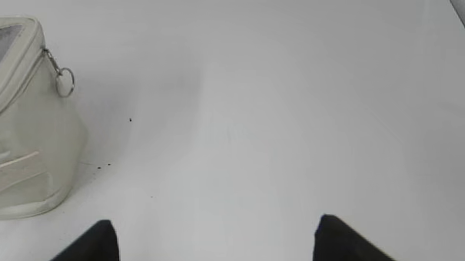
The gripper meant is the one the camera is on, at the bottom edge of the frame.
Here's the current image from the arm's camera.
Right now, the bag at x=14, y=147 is 26.3 cm from the gripper tips.
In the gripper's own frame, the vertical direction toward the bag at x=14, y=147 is down.
